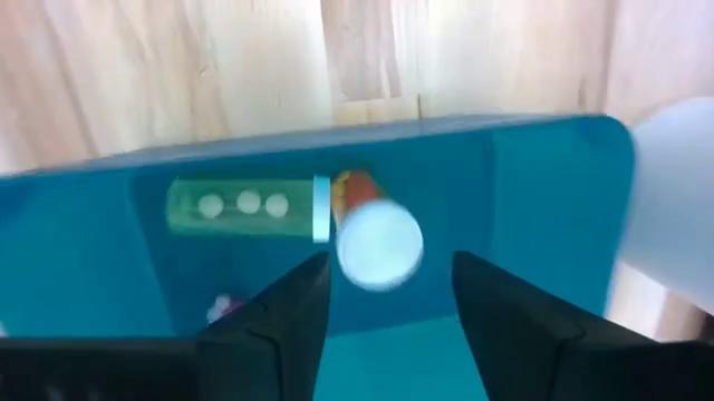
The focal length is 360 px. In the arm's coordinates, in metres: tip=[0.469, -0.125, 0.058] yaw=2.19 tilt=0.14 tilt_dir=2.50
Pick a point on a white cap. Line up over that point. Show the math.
White cap: pixel (380, 241)
Going straight down, the gripper lands at: (395, 264)
Error right in the image ~ -0.004 m
Error up in the image ~ 0.008 m
Image right, in the arm's axes = (cos(yaw), sin(yaw)) = (cos(2.19), sin(2.19)) = (-0.580, 0.814)
Image up, in the arm's axes = (-sin(yaw), cos(yaw)) = (-0.814, -0.580)
Move = error right * image right + error up * image up = -0.004 * (-0.580, 0.814) + 0.008 * (-0.814, -0.580) = (-0.004, -0.008) m
New position = tip + move = (0.469, -0.125) + (-0.004, -0.008) = (0.465, -0.133) m
Distance to move = sqrt((-0.004)**2 + (-0.008)**2) = 0.009 m
Lined up already (within 0.02 m)? 0.009 < 0.02, so yes
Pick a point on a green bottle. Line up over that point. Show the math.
Green bottle: pixel (214, 206)
Going straight down, the gripper lands at: (395, 264)
Error right in the image ~ -0.064 m
Error up in the image ~ 0.004 m
Image right, in the arm's axes = (cos(yaw), sin(yaw)) = (cos(2.19), sin(2.19)) = (-0.580, 0.814)
Image up, in the arm's axes = (-sin(yaw), cos(yaw)) = (-0.814, -0.580)
Move = error right * image right + error up * image up = -0.064 * (-0.580, 0.814) + 0.004 * (-0.814, -0.580) = (0.034, -0.054) m
New position = tip + move = (0.469, -0.125) + (0.034, -0.054) = (0.503, -0.179) m
Distance to move = sqrt(0.034**2 + (-0.054)**2) = 0.064 m
Lined up already (within 0.02 m)? 0.064 >= 0.02, so no
